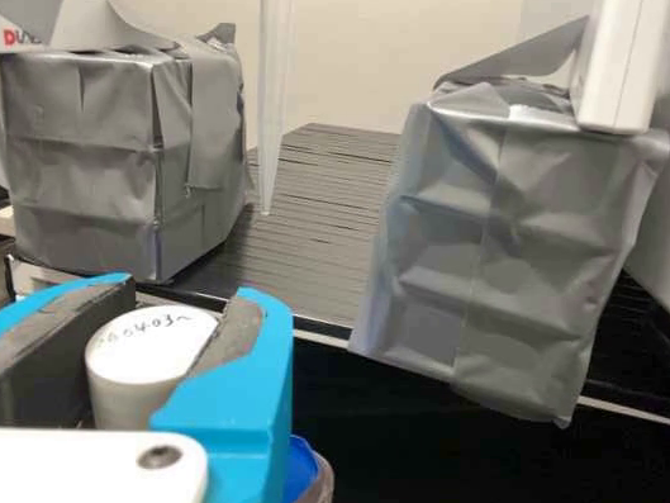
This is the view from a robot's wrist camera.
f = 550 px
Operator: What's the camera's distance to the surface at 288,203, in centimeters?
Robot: 43.6 centimeters
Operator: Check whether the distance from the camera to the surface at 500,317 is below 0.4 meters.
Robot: Yep
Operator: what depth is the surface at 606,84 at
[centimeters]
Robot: 16.9 centimeters
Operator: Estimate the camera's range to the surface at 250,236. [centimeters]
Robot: 36.9 centimeters
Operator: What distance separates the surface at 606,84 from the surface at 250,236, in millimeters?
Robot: 247 millimeters
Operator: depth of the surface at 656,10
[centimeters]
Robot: 16.3 centimeters
